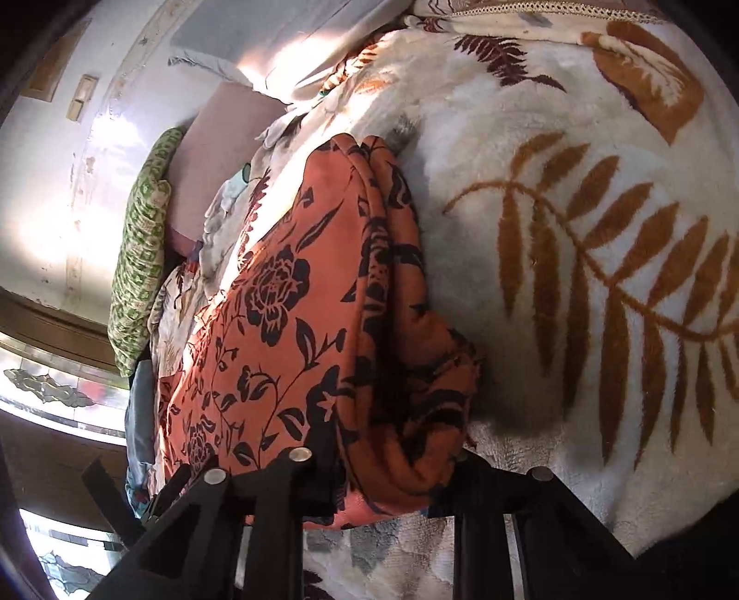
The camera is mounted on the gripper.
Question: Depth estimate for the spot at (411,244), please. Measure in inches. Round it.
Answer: It's 5 in away.

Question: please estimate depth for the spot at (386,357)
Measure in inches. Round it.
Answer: Approximately 4 in.

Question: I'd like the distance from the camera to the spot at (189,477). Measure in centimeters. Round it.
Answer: About 25 cm from the camera.

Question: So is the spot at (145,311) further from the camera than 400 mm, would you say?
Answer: Yes.

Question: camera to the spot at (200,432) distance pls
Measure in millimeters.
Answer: It's 234 mm away.

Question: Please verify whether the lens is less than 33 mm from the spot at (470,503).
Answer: No.

